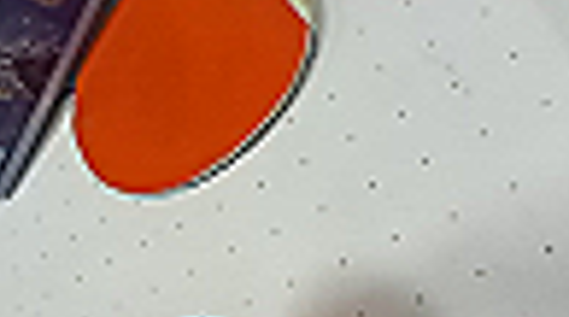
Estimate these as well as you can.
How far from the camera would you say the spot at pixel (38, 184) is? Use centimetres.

35.6 centimetres

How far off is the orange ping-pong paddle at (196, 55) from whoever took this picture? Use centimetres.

30.7 centimetres

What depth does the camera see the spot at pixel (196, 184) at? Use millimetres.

291 millimetres

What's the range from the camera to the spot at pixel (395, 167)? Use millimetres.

239 millimetres

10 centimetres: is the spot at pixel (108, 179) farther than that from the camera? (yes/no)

yes

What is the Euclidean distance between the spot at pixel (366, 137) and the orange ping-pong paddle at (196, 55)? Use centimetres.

11.7 centimetres

